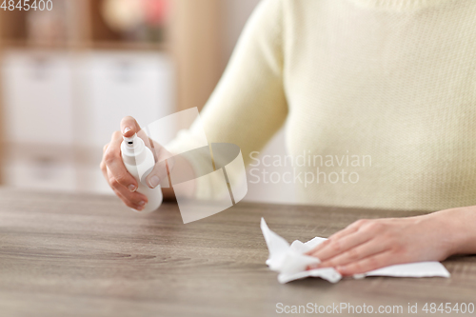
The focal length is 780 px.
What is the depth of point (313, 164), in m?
1.412
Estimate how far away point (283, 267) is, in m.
0.886
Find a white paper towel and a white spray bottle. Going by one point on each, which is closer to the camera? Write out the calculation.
White paper towel: at (299, 262), depth ≈ 88.7 cm
White spray bottle: at (141, 169), depth ≈ 108.0 cm
Depths: 88.7 < 108.0
Closer: white paper towel
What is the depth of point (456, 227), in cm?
97.1
